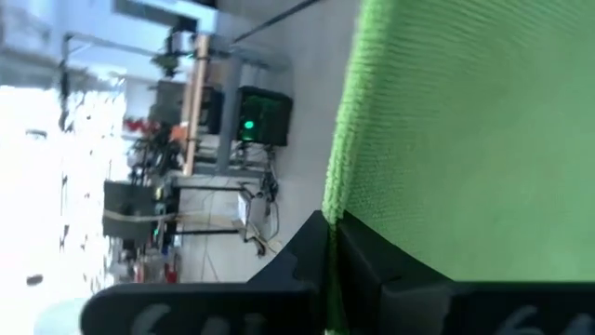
(1) How far does the camera sit from the spot at (1, 198)?
A. 0.65 m
B. 1.38 m
C. 0.30 m
D. 2.96 m
Solution: D.
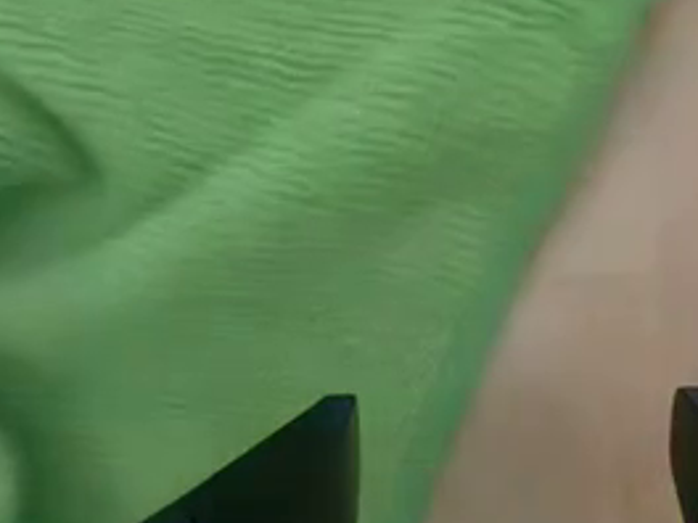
(2) How far does the camera sit from the spot at (506, 416)?
A. 0.28 m
B. 0.13 m
C. 0.61 m
Solution: B.
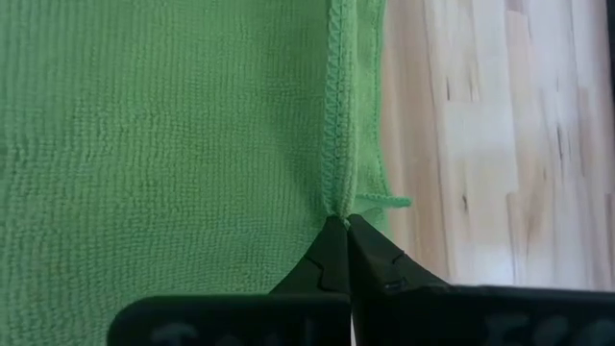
(3) How far does the camera sit from the spot at (339, 256)?
A. 0.07 m
B. 0.04 m
Solution: A.
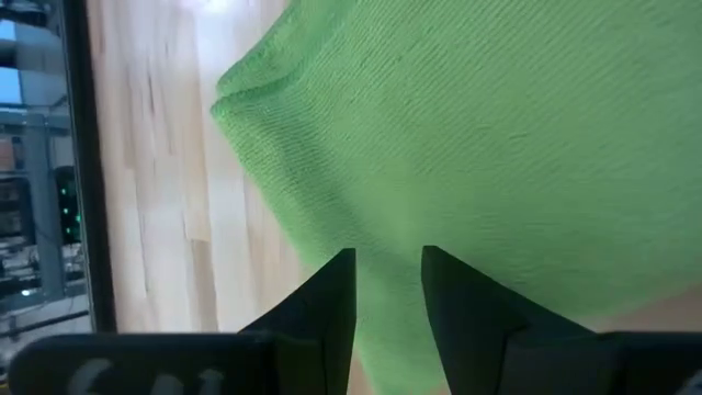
(4) How far does the camera sit from the spot at (396, 188)?
A. 0.06 m
B. 0.26 m
C. 0.13 m
Solution: C.
